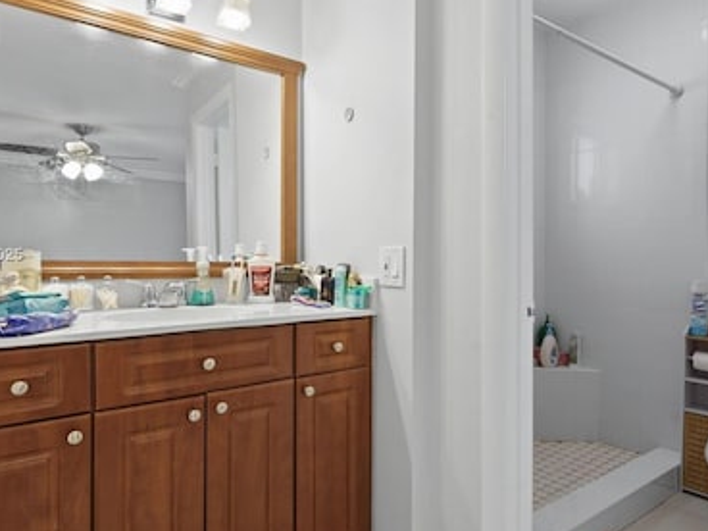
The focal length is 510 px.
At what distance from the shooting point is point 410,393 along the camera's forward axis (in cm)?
160

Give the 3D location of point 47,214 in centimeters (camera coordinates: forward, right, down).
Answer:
(171, -96, -16)

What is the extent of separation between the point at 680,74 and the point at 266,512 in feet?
8.92

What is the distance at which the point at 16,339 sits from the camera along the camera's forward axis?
1.21m

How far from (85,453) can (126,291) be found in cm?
68

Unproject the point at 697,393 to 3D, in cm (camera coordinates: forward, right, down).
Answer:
(236, 166, 61)

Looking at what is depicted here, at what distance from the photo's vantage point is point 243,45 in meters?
2.02

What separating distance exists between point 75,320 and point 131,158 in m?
0.63

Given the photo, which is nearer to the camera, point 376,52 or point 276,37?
point 376,52

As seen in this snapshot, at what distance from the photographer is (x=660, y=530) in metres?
1.99

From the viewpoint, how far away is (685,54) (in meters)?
2.44

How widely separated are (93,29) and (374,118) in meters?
0.98

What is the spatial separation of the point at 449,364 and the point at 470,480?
0.33 metres

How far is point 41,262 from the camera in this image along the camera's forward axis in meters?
1.67

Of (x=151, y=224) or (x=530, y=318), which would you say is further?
(x=151, y=224)

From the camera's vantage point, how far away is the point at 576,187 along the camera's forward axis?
2956 millimetres

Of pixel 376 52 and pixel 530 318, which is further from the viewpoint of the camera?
pixel 376 52

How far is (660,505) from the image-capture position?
219 centimetres

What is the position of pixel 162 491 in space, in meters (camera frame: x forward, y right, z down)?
(1.38, -0.49, 0.58)

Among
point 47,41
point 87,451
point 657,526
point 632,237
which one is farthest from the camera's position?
point 632,237

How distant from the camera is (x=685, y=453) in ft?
7.53

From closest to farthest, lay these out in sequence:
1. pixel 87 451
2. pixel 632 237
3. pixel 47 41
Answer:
pixel 87 451 < pixel 47 41 < pixel 632 237

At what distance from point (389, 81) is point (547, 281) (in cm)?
198
